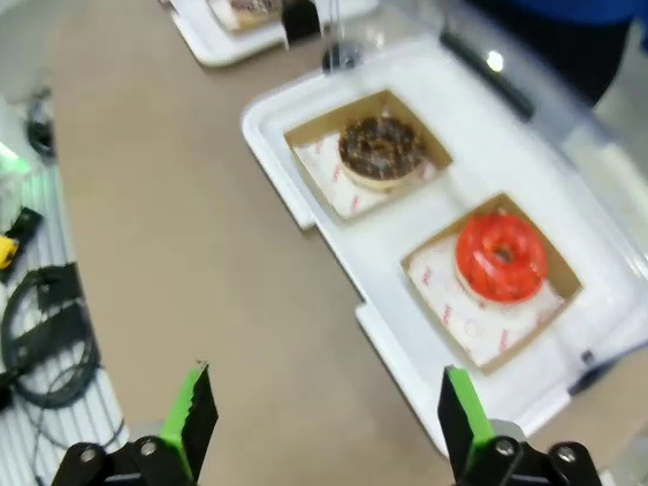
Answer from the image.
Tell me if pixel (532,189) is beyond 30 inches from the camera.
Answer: Nope.
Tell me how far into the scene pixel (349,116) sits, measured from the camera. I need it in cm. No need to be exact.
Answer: 47 centimeters.
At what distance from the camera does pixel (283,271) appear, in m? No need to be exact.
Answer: 0.42 meters.
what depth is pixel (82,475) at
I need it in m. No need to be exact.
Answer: 0.08 meters.
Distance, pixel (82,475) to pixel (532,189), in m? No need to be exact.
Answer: 0.48 meters.
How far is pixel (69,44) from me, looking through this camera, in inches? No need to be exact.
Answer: 26 inches.
